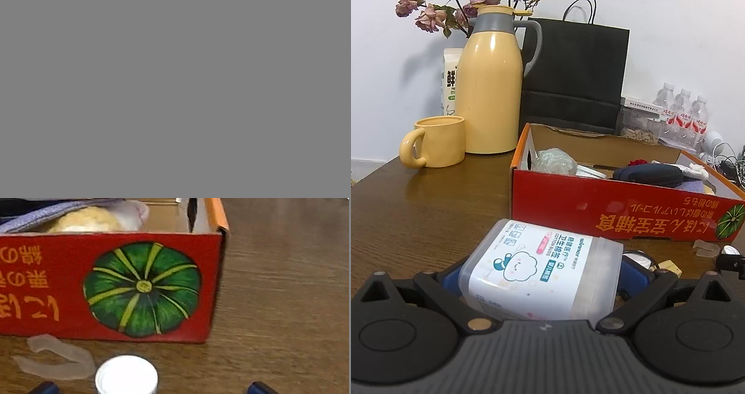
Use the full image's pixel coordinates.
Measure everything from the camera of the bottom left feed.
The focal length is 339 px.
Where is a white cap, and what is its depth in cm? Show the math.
Location: (127, 382)
Endpoints: (94, 384), (158, 384)
Size in the image = 158 - 94 = 64 px
Actual size ≈ 3.1 cm
Distance = focal length × actual size / size in the image = 339 × 3.1 / 64 = 16.4 cm
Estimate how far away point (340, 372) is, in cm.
17.4
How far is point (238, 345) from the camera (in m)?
0.194
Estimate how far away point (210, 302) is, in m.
0.174
